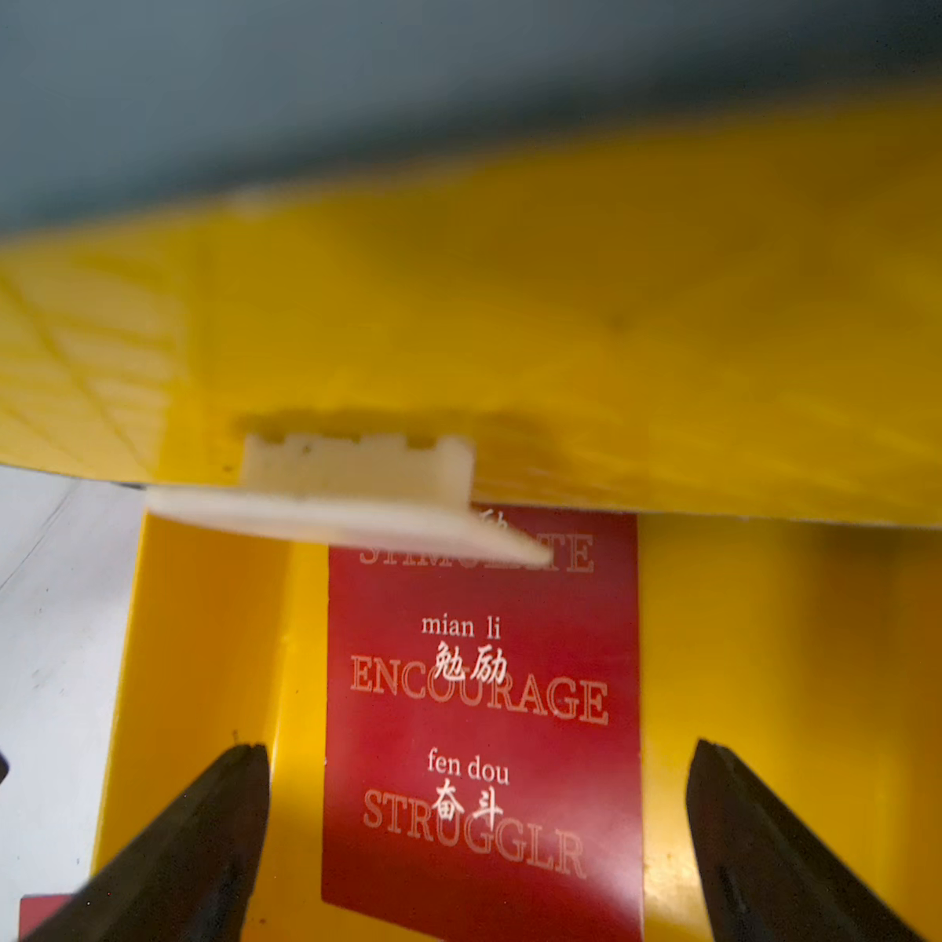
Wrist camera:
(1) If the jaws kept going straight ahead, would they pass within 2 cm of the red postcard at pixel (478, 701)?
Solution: No.
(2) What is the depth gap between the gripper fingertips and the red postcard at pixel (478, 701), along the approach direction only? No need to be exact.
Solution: About 5 cm.
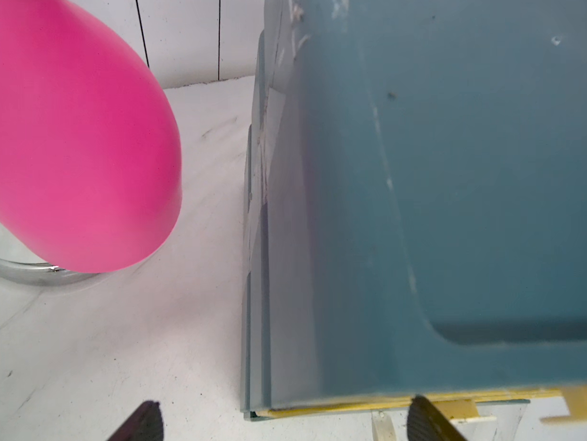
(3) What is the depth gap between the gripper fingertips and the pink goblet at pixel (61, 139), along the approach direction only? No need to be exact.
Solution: About 3 cm.
